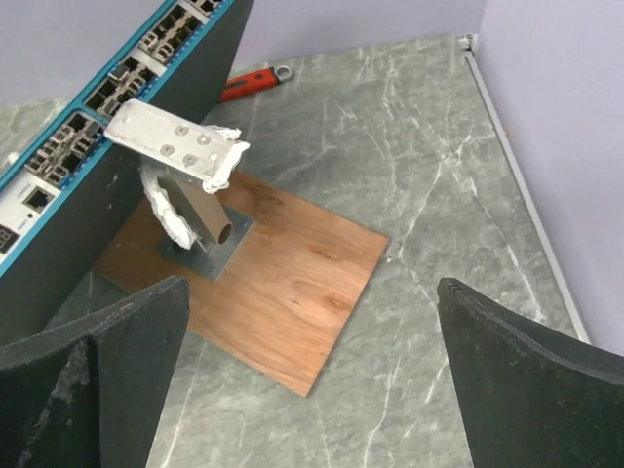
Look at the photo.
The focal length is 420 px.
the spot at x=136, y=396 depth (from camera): 11.2 centimeters
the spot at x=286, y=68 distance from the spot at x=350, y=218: 29.8 centimeters
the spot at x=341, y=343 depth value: 51.1 centimeters
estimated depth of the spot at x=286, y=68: 70.2 centimeters
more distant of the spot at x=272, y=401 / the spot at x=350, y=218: the spot at x=350, y=218
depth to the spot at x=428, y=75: 67.4 centimeters
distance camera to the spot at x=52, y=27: 62.3 centimeters
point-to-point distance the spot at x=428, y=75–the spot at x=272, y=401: 53.8 centimeters
